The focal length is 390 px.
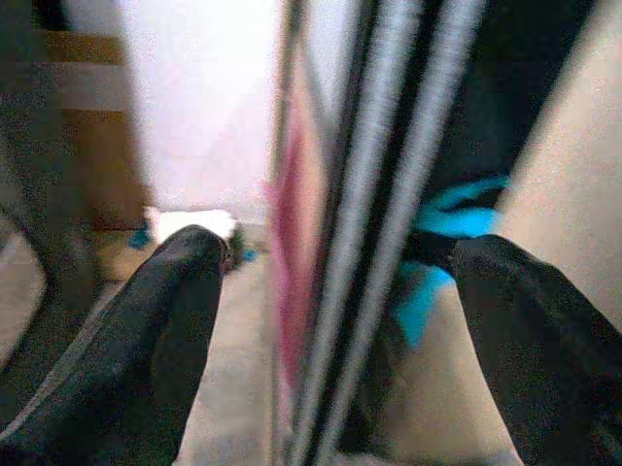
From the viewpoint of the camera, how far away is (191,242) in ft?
0.277

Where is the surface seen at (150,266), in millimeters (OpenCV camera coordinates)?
(-30, 7, 74)

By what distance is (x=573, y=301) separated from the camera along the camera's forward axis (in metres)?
0.068

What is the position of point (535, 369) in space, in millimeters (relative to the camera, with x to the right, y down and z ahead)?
(41, 26, 71)

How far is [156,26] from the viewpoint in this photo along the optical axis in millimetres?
849

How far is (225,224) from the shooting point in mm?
1052

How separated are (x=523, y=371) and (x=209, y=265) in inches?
2.62

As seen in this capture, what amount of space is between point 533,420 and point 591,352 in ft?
0.070

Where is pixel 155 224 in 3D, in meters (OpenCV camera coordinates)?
(-0.403, -0.010, 1.021)

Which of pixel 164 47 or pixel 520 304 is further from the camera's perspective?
pixel 164 47

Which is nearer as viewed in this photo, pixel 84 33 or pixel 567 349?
pixel 567 349

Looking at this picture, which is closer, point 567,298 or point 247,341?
point 567,298

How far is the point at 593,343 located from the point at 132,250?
103.4cm

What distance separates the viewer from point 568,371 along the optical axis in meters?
0.063

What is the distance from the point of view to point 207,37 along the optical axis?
0.865 meters

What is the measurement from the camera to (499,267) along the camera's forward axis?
79mm

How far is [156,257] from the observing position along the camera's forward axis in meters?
0.078

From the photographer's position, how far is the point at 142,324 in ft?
0.200

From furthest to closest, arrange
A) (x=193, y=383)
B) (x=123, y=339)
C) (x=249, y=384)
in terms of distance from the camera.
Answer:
(x=249, y=384) → (x=193, y=383) → (x=123, y=339)

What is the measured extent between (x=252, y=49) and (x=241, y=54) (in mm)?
27

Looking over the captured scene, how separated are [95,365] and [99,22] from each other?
1.007 metres

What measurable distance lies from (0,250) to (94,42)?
0.485m

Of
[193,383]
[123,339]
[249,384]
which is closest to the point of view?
[123,339]
